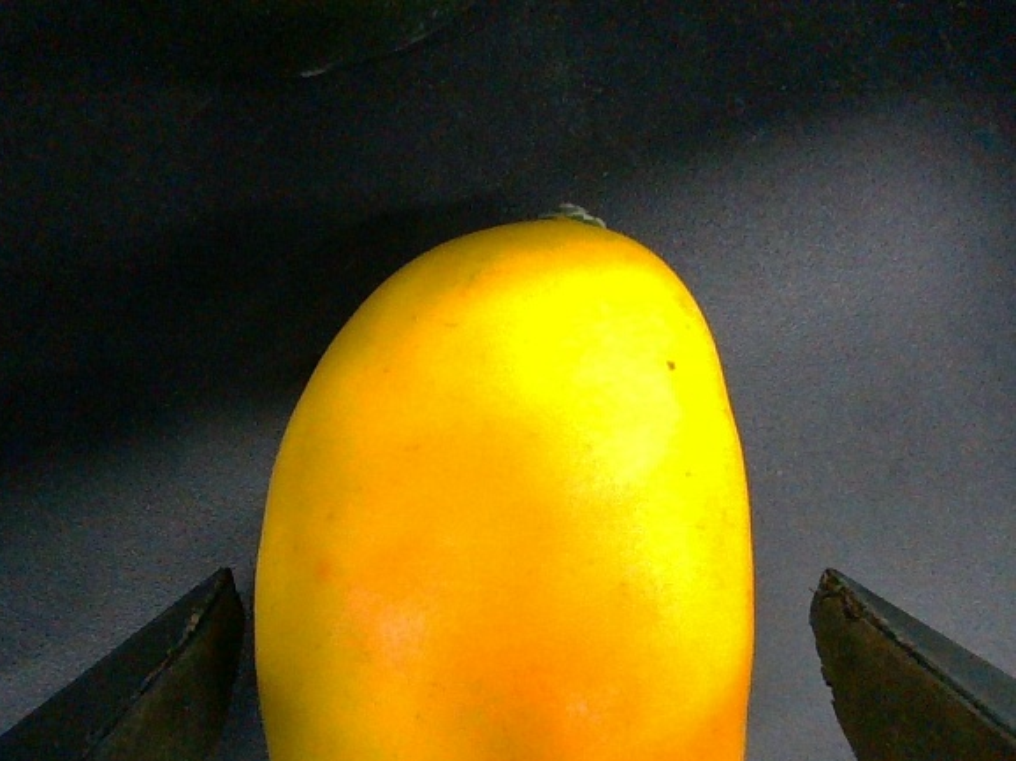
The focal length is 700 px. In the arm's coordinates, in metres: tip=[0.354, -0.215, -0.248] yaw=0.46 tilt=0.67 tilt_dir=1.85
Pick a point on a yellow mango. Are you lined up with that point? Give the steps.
Yellow mango: pixel (507, 580)
Going straight down, the gripper lands at: (509, 587)
Offset right in the image: about -0.008 m
Offset up in the image: about 0.004 m
Image right, in the arm's axes = (cos(yaw), sin(yaw)) = (cos(0.46), sin(0.46)) = (0.896, 0.444)
Image up, in the arm's axes = (-sin(yaw), cos(yaw)) = (-0.444, 0.896)
Move = offset right * image right + offset up * image up = -0.008 * (0.896, 0.444) + 0.004 * (-0.444, 0.896) = (-0.009, 0.000) m
Target = tip + move = (0.354, -0.215) + (-0.009, 0.000) = (0.345, -0.215) m
Length of the move = sqrt((-0.009)^2 + 0.000^2) = 0.009 m
Lined up (within 0.02 m)? 0.009 < 0.02, so yes
